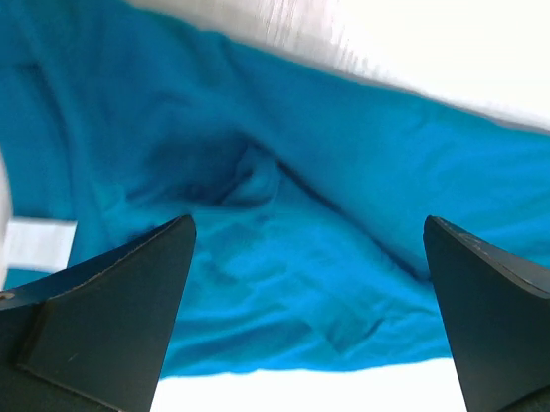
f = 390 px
At which pixel can you see the white label, and how far away, in mm?
=> [36, 241], 162 millimeters
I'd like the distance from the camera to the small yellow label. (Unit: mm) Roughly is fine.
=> no small yellow label in view
